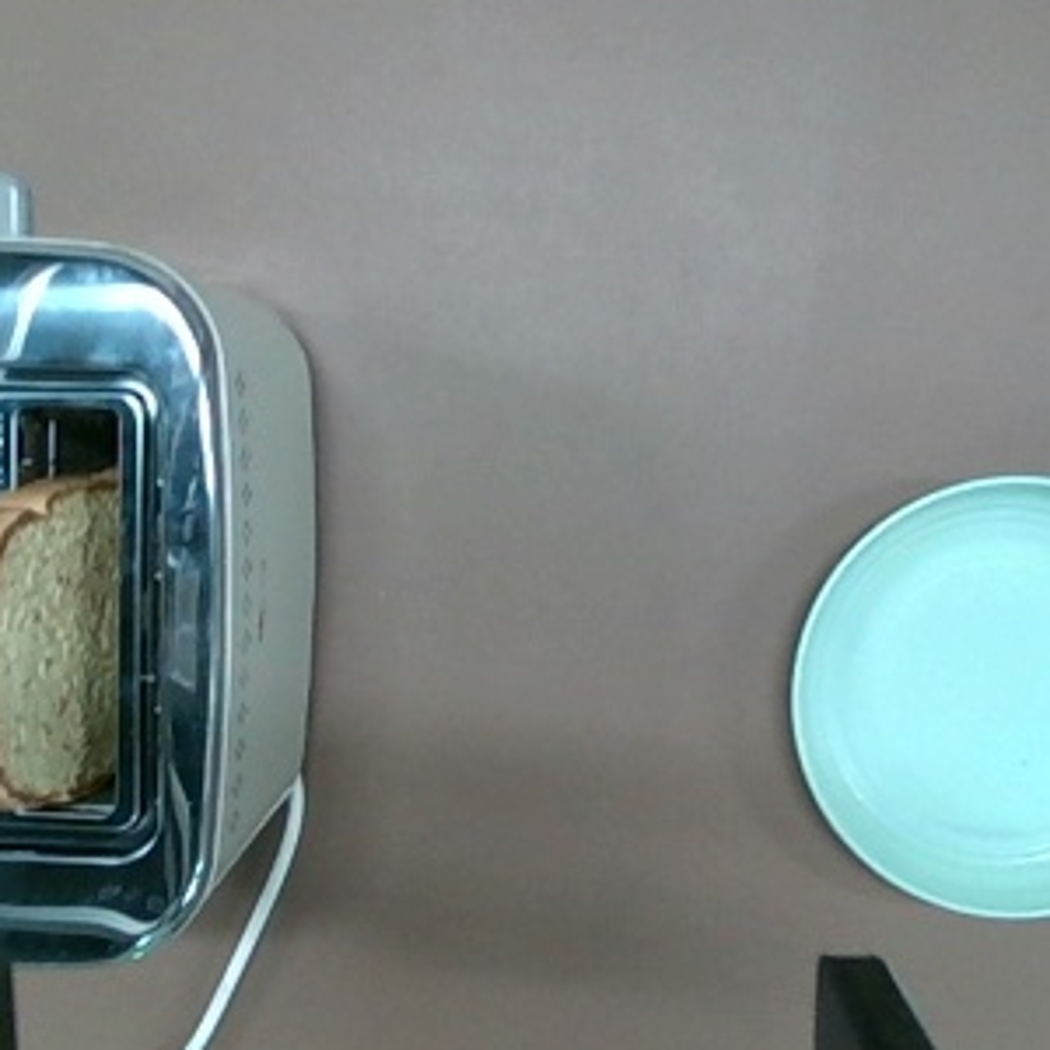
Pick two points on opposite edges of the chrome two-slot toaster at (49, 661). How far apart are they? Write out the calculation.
Actual size ≈ 24.5 cm
Edge pixels: (49, 239), (49, 960)
Size in pixels = 960 - 239 = 721 px
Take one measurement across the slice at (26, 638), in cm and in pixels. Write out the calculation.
Actual size ≈ 10.3 cm
Edge pixels: (26, 488), (26, 806)
Size in pixels = 806 - 488 = 318 px
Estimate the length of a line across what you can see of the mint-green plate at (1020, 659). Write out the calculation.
Actual size ≈ 19.9 cm
Edge pixels: (1016, 477), (1016, 915)
Size in pixels = 915 - 477 = 438 px
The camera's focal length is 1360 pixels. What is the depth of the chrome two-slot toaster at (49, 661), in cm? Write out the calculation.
Depth = focal length * actual size / size in pixels = 1360 * 24.5 / 721 = 46.2 cm
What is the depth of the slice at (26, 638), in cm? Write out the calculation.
Depth = focal length * actual size / size in pixels = 1360 * 10.3 / 318 = 44.1 cm
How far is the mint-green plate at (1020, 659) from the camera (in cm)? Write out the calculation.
Depth = focal length * actual size / size in pixels = 1360 * 19.9 / 438 = 61.8 cm
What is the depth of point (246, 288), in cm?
63.5
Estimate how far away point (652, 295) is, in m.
0.63
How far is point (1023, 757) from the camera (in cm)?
61.9
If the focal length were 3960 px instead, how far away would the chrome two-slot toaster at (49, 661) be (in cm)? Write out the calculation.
Depth = focal length * actual size / size in pixels = 3960 * 24.5 / 721 = 134.6 cm
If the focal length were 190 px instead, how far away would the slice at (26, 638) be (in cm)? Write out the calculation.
Depth = focal length * actual size / size in pixels = 190 * 10.3 / 318 = 6.2 cm
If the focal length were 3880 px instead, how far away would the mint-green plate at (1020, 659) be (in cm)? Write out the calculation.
Depth = focal length * actual size / size in pixels = 3880 * 19.9 / 438 = 176.3 cm
